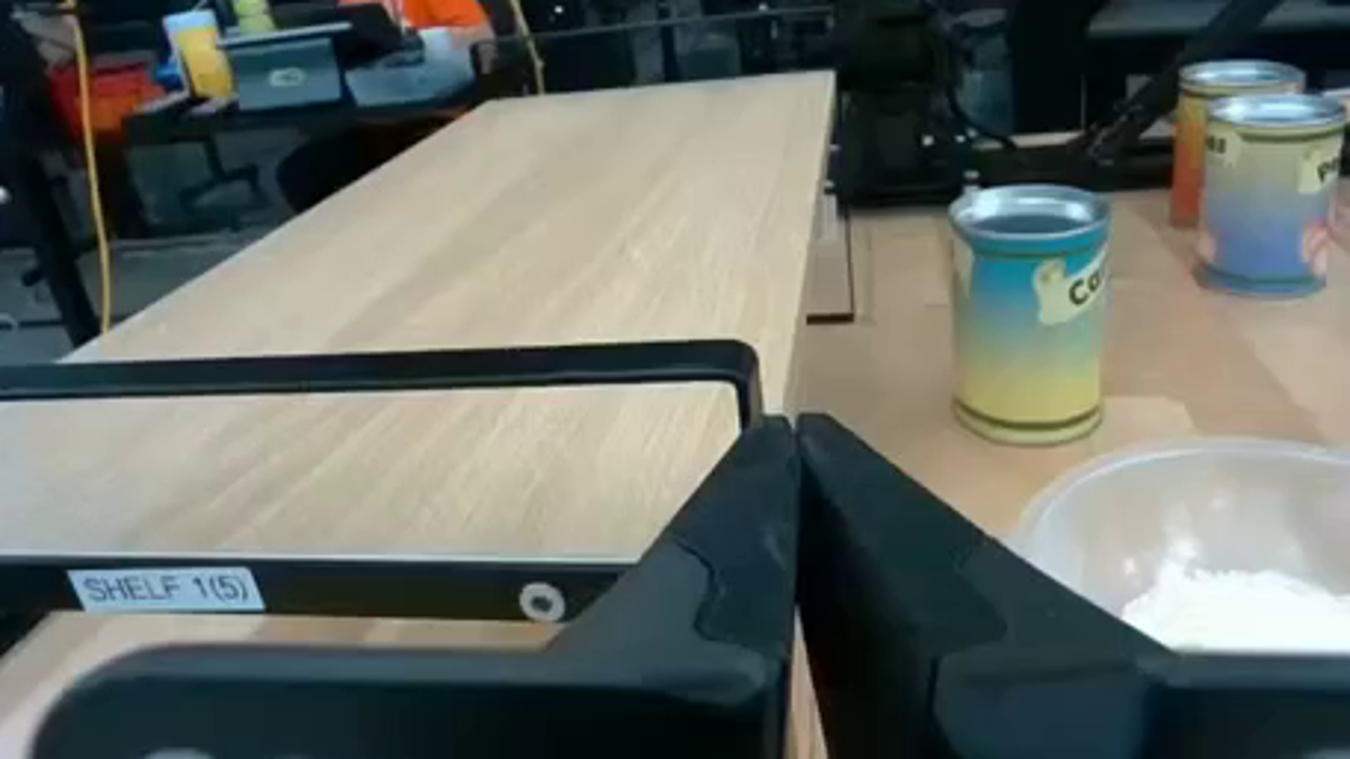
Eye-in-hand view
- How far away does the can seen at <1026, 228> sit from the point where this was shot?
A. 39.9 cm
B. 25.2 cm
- A
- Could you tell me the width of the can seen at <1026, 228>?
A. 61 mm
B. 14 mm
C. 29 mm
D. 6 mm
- A
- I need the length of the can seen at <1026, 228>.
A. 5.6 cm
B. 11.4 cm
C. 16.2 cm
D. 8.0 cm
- B
